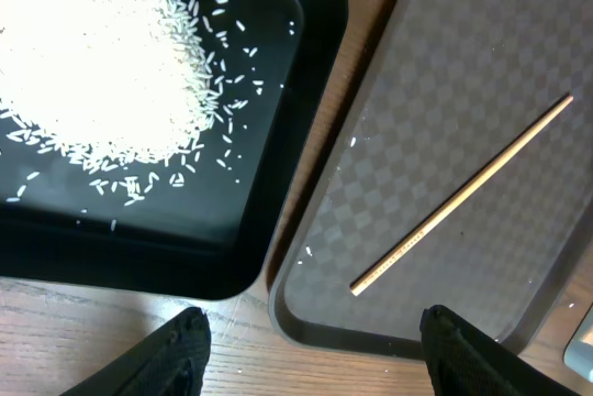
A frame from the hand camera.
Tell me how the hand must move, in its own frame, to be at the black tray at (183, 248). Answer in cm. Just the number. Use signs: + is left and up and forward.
[+8.2, -5.8, +12.2]

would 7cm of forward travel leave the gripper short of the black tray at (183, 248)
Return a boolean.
True

